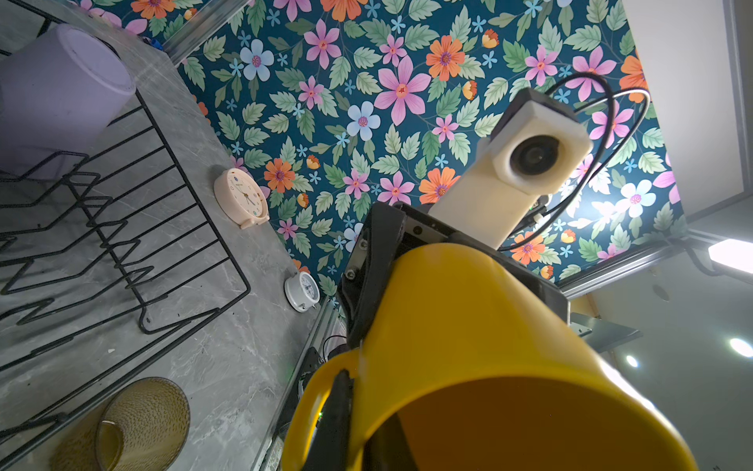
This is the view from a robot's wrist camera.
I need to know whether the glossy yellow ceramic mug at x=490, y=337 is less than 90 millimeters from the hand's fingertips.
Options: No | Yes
Yes
